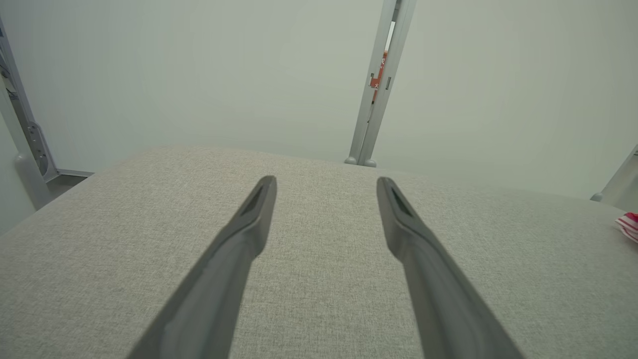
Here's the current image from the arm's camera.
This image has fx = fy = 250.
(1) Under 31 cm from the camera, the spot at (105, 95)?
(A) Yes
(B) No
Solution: (B)
